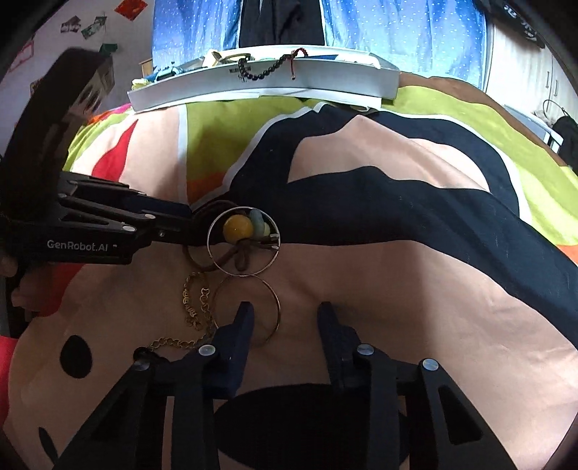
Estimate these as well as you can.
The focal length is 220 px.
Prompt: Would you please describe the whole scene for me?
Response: A robot gripper is reaching over a bed with a colourful patterned cover, where some jewellery, including thin hoops and a chain, is lying. Another black gripper comes in from the left, close to the jewellery. Behind them is a tray with assorted items on it, and shiny blue fabric hangs in the background.

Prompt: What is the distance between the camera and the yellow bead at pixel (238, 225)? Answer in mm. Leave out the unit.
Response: 125

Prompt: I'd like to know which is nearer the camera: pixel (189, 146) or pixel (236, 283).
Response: pixel (236, 283)

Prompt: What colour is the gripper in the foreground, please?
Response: The gripper is black.

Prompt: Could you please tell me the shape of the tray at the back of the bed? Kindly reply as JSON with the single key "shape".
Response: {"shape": "rectangular"}

